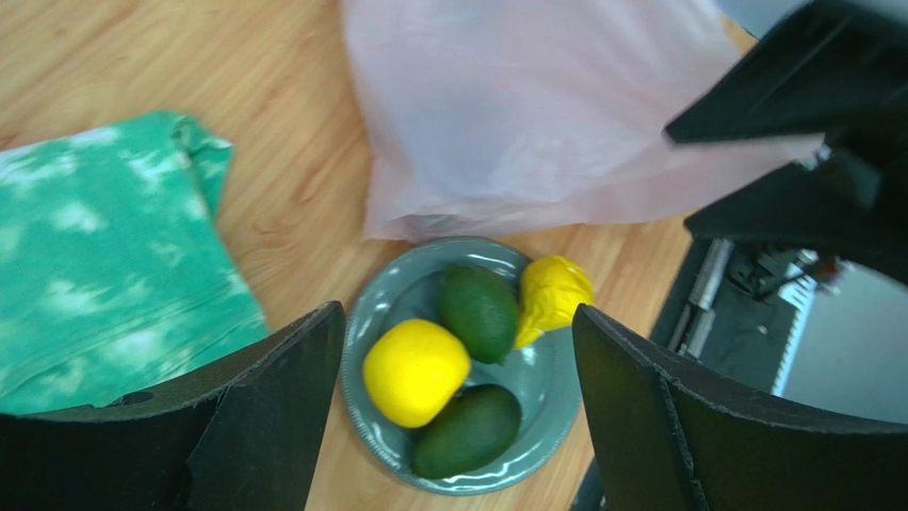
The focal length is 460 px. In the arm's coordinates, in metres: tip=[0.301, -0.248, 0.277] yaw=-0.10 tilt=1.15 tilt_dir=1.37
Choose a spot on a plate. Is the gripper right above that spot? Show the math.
Plate: pixel (367, 309)
Spot straight below the gripper: (396, 352)
Gap right in the image: about -0.021 m
Gap up in the image: about 0.039 m
Image right, in the arm's axes = (cos(yaw), sin(yaw)) = (cos(-0.10), sin(-0.10)) = (0.995, -0.100)
Image up, in the arm's axes = (-sin(yaw), cos(yaw)) = (0.100, 0.995)
Move = gap right * image right + gap up * image up = -0.021 * (0.995, -0.100) + 0.039 * (0.100, 0.995) = (-0.017, 0.041) m
Goal = tip + move = (0.301, -0.248) + (-0.017, 0.041) = (0.284, -0.207) m
Length of the move = sqrt((-0.017)^2 + 0.041^2) = 0.044 m
Lined up (within 0.02 m)? 0.044 >= 0.02, so no
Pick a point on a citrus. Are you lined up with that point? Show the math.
Citrus: pixel (416, 371)
Spot straight below the gripper: (396, 352)
Gap right in the image: about 0.014 m
Gap up in the image: about -0.013 m
Image right, in the arm's axes = (cos(yaw), sin(yaw)) = (cos(-0.10), sin(-0.10)) = (0.995, -0.100)
Image up, in the arm's axes = (-sin(yaw), cos(yaw)) = (0.100, 0.995)
Move = gap right * image right + gap up * image up = 0.014 * (0.995, -0.100) + (-0.013) * (0.100, 0.995) = (0.013, -0.014) m
Goal = tip + move = (0.301, -0.248) + (0.013, -0.014) = (0.314, -0.262) m
Length of the move = sqrt(0.013^2 + (-0.014)^2) = 0.019 m
Lined up (within 0.02 m)? 0.019 < 0.02, so yes
